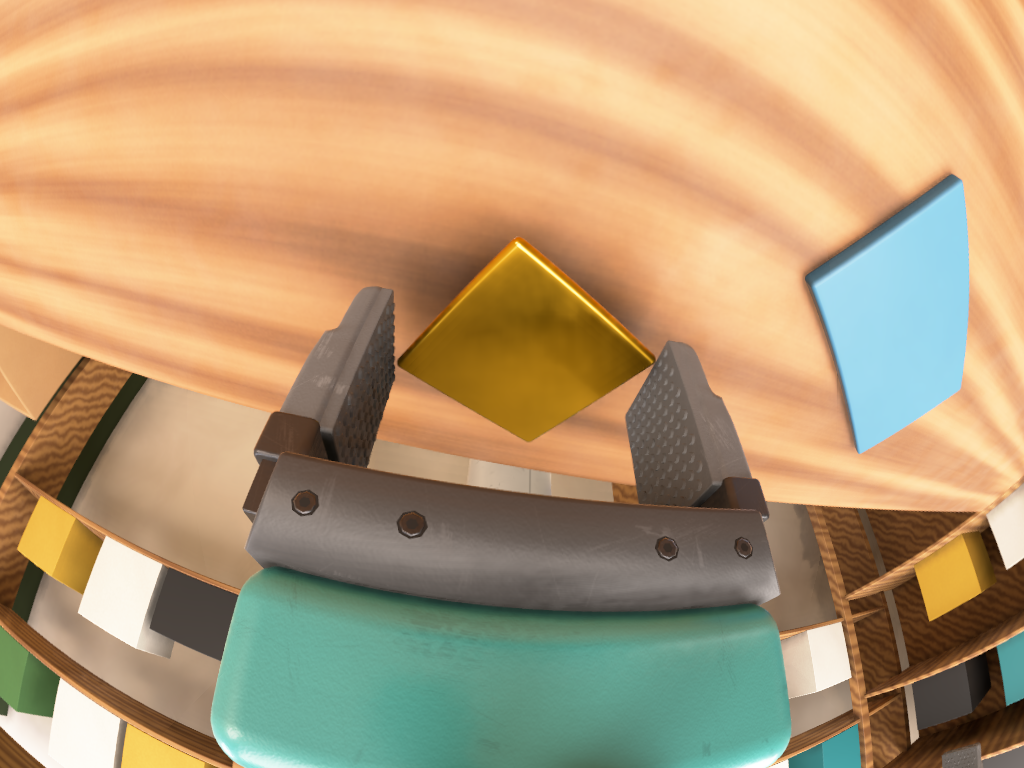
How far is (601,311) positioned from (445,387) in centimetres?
5.7

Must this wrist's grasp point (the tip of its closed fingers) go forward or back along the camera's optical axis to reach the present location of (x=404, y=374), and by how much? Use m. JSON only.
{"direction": "forward", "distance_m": 0.044}

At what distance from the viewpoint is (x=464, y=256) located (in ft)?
0.44

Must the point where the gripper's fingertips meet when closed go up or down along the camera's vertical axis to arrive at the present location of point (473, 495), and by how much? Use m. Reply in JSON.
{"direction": "down", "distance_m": 0.026}

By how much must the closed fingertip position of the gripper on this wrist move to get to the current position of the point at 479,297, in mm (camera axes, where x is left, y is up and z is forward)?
(13, 16, -21)

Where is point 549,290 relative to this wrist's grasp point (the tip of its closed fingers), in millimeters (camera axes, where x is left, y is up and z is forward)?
(-6, 17, -23)

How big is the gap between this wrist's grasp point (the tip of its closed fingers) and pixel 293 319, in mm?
100

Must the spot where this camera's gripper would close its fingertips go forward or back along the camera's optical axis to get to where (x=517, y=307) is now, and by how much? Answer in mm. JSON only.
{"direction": "back", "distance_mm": 19}

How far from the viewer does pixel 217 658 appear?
0.57 m

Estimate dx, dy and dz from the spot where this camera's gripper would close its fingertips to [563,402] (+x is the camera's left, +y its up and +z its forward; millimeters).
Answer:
(-14, -14, 8)

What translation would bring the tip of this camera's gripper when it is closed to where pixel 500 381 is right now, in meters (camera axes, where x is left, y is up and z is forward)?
(0.008, -0.007, 0.002)

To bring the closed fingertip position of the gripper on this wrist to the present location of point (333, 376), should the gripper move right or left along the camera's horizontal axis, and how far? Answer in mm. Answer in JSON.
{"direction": "left", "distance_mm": 43}

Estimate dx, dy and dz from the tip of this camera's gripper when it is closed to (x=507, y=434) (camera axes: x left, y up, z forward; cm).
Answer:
(0.6, -3.3, 7.1)

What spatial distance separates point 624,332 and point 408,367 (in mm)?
68

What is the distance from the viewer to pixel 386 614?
4.9 cm

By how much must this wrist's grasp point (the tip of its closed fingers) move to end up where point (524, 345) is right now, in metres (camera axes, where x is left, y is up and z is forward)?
(0.000, 0.003, -0.009)

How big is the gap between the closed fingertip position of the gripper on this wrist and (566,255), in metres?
0.04

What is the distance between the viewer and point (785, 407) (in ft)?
0.59

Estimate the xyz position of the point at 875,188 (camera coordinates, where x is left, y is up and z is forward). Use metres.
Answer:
(-0.131, 0.071, 0.097)

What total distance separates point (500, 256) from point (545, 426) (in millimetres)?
68
